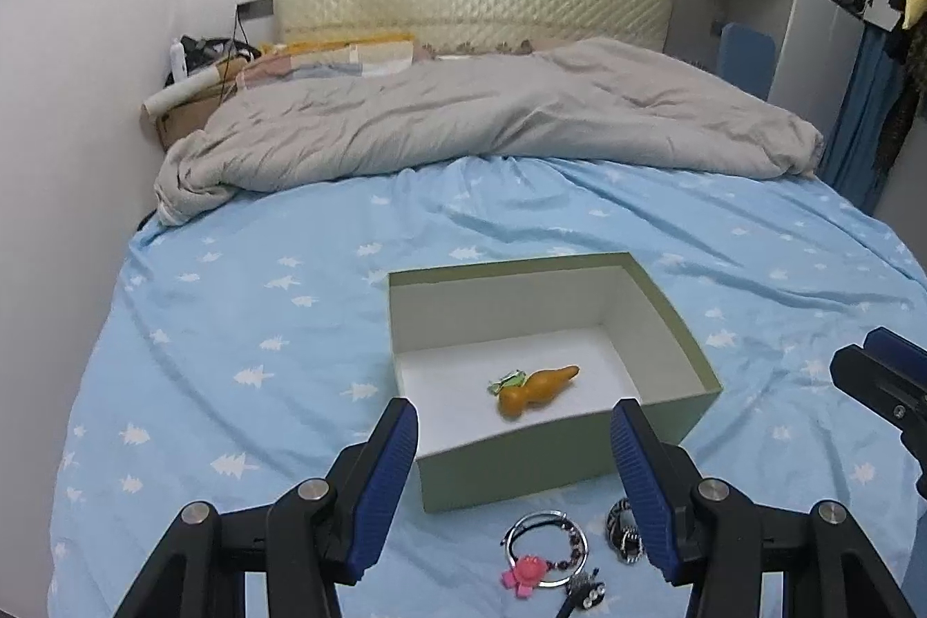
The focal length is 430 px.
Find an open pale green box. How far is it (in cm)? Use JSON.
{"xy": [564, 464], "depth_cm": 30.9}
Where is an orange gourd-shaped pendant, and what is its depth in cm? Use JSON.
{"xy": [539, 390], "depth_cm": 39.6}
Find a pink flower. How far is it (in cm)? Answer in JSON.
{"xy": [530, 572], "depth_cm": 27.3}
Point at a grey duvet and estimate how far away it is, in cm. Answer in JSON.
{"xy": [494, 115], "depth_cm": 75.0}
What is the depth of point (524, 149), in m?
0.786
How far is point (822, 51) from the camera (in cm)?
146.6
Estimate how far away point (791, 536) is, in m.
0.062
